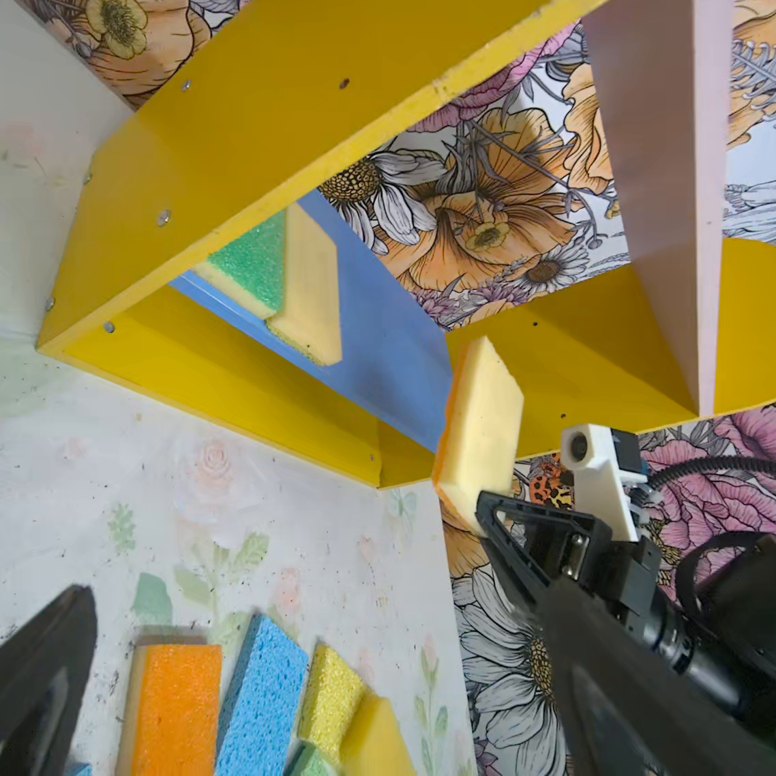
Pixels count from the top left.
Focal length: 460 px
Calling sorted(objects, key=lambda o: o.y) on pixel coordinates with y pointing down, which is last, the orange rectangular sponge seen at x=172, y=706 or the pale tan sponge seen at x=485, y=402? the orange rectangular sponge
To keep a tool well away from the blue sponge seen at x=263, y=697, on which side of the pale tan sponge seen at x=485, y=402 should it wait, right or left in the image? right
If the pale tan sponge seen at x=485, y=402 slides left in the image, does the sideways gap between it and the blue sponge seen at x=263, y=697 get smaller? yes
